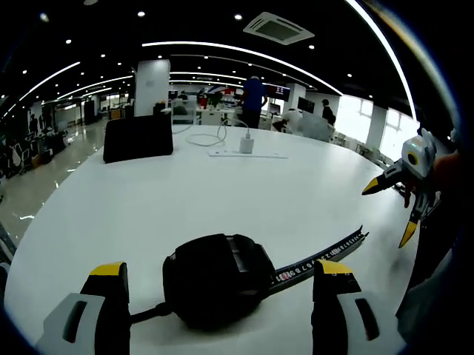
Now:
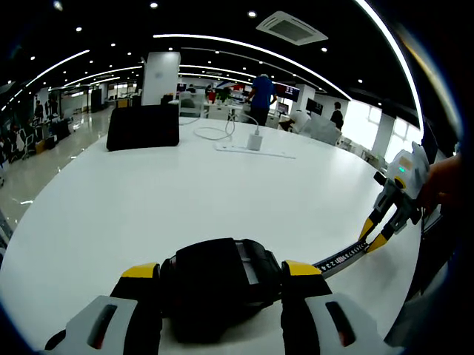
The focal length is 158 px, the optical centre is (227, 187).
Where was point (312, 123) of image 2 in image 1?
[305, 121]
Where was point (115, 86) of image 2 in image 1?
[108, 97]
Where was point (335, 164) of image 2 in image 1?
[329, 161]
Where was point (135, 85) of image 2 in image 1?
[127, 95]
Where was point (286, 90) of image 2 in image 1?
[277, 90]
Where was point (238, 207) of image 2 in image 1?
[233, 209]
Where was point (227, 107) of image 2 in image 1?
[220, 112]
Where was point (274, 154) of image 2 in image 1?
[267, 155]
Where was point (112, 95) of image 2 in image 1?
[104, 106]
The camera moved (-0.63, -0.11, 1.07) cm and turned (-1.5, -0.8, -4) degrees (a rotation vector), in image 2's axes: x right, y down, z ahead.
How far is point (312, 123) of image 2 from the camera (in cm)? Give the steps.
Same point in image 1: (305, 121)
Lens distortion: too large to triangulate
Estimated depth ≈ 135.4 cm
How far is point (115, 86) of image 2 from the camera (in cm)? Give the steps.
Same point in image 1: (108, 97)
Lens distortion: too large to triangulate
Estimated depth ≈ 395.1 cm
